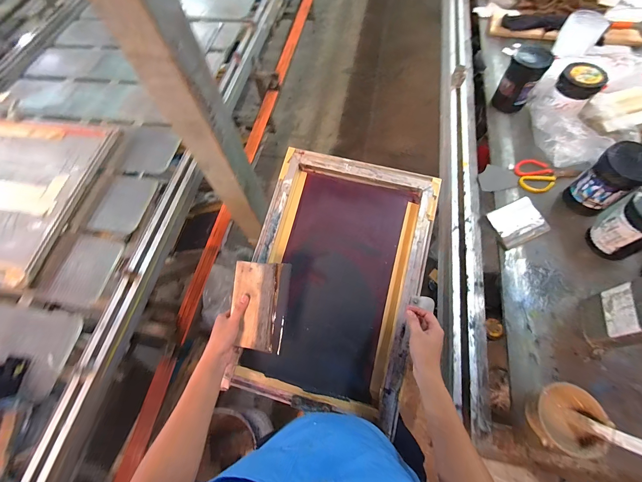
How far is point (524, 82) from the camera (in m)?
0.864
